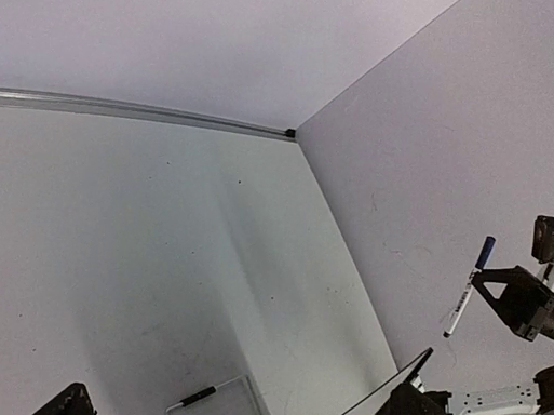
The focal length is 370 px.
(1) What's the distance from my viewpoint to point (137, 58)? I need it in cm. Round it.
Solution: 58cm
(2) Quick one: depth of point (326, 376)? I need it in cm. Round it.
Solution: 66cm
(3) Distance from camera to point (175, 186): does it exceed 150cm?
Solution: No
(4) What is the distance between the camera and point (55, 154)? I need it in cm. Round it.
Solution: 48cm
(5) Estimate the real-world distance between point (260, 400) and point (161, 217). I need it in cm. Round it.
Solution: 34cm
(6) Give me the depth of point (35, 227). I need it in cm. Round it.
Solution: 41cm
